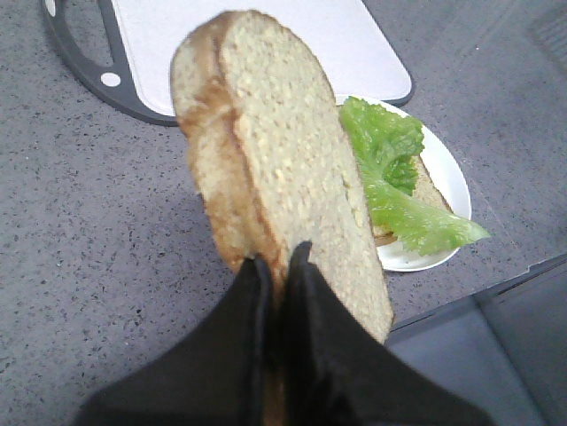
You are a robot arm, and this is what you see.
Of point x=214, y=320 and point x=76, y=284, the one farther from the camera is point x=76, y=284.
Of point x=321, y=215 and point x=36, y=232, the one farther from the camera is point x=36, y=232.
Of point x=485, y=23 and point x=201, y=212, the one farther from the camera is point x=485, y=23.
